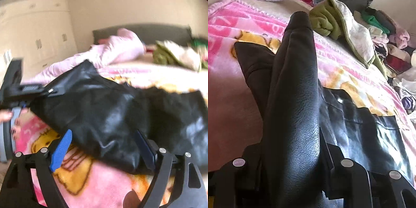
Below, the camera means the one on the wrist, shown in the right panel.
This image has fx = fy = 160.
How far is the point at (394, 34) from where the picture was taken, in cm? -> 161.6 centimeters
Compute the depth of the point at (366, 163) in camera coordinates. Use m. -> 0.268 meters
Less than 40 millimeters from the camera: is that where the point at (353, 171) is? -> no
